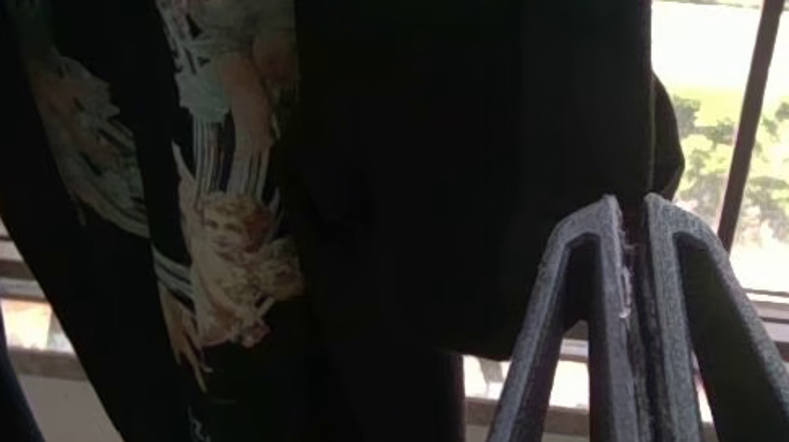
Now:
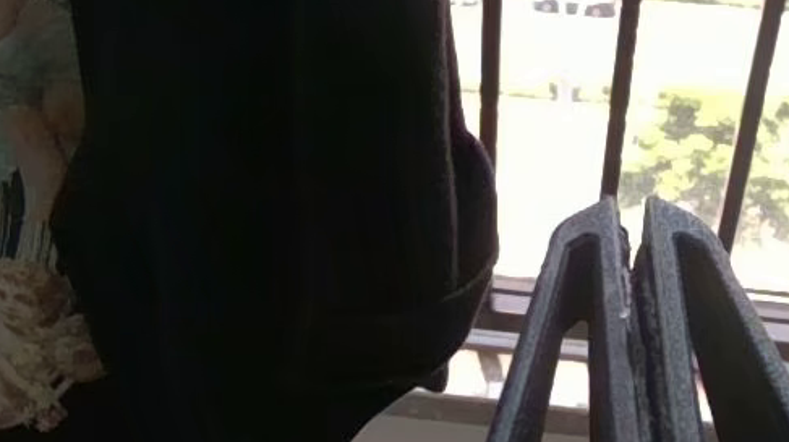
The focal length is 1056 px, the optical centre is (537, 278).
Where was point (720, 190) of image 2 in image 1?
[719, 190]
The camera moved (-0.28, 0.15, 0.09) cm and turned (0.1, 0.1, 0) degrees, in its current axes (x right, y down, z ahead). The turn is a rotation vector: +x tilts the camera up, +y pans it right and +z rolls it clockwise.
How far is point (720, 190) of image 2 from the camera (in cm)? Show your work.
Same point in image 1: (719, 190)
Lens distortion: small
Corrected for the turn = (719, 190) rotated by (-0.1, -0.1, 0) degrees = (717, 192)
Parallax in x = 717 - 720 = -3 px, too small to triangulate
Depth by eye ≈ 123.8 cm
